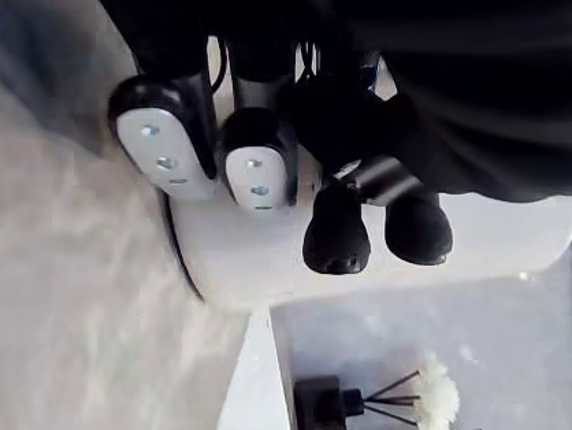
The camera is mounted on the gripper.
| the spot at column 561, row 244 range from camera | 148 millimetres. |
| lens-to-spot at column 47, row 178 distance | 99 millimetres. |
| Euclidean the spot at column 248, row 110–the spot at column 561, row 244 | 130 millimetres. |
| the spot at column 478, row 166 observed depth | 67 millimetres. |
